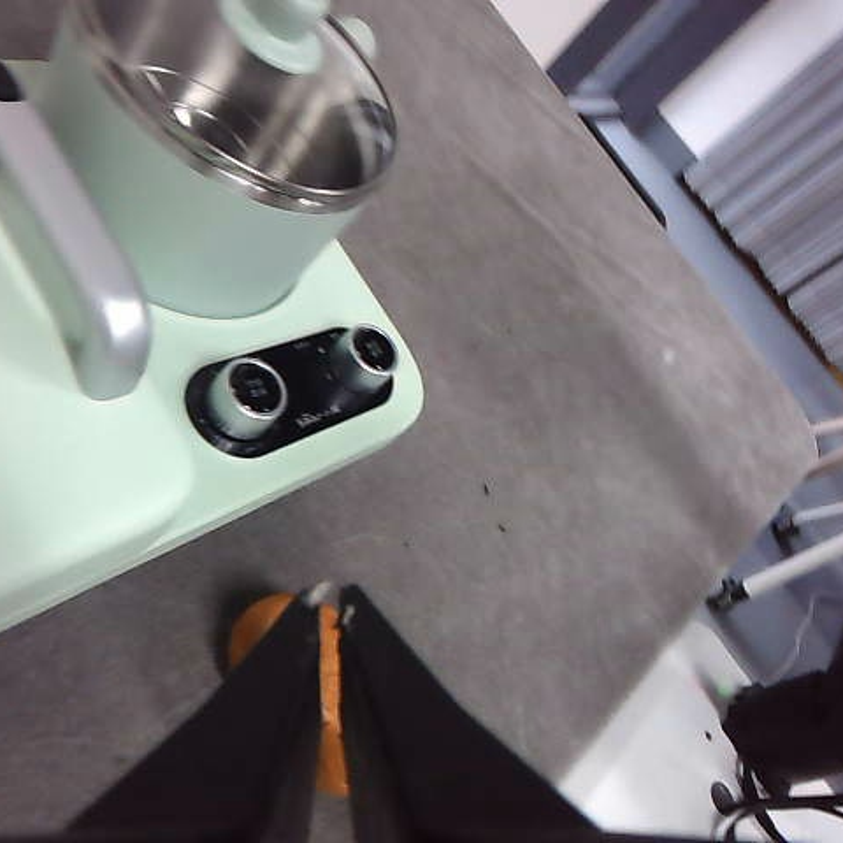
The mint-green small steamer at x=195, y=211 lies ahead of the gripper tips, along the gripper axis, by 0.231 m.
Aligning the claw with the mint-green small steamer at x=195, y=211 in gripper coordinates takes 0.056 m left and 0.037 m up.
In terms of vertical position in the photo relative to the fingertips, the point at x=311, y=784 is further down.
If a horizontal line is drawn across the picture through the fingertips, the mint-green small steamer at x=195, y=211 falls above it.
